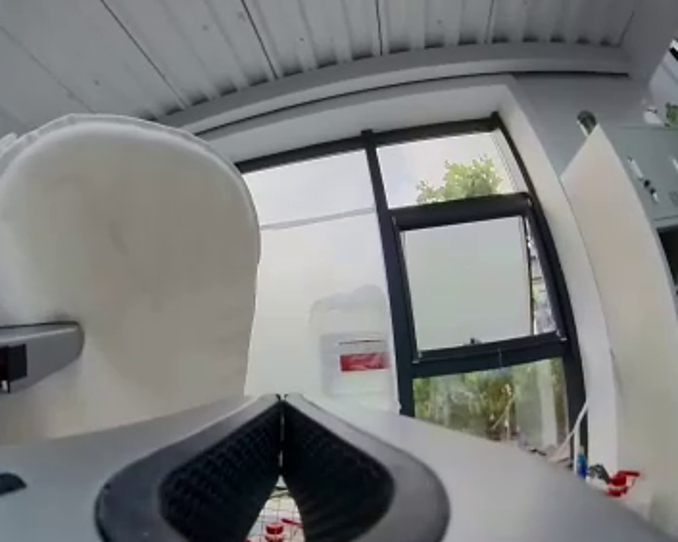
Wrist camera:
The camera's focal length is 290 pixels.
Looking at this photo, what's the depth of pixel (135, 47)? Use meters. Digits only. 1.20
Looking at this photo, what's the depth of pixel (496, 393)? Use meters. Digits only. 1.46
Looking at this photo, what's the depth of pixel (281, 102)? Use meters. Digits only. 1.67
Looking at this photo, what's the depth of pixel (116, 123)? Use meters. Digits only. 0.14
